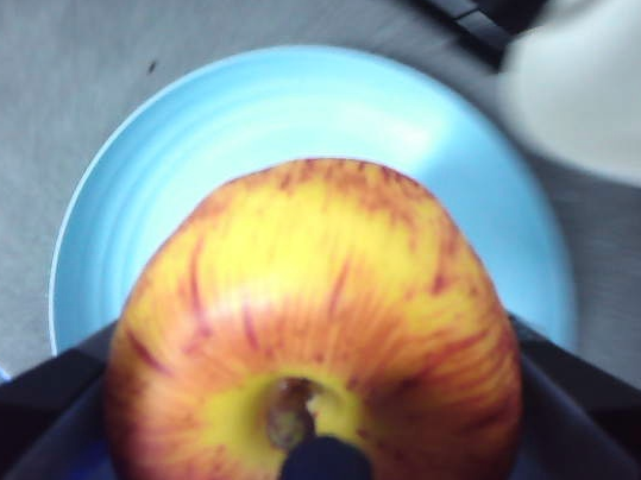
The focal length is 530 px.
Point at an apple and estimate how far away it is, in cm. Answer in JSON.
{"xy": [315, 329], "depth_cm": 7.5}
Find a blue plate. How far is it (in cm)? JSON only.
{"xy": [308, 127], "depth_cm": 23.4}
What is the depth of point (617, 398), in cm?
8.3
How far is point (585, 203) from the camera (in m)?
0.22
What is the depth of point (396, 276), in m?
0.08
